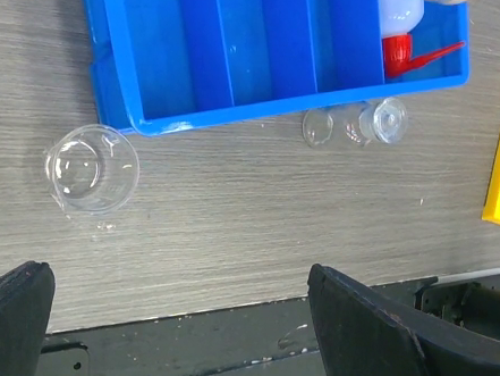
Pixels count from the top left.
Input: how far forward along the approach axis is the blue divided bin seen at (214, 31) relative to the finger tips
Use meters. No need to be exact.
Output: 0.24 m
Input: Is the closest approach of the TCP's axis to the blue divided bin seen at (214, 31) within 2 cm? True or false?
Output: false
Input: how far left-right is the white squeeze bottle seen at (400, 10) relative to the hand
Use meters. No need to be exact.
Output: 0.20 m right
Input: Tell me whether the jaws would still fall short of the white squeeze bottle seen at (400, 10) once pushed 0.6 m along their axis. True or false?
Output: false
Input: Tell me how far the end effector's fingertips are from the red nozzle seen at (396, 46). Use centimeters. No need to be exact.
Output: 39 cm
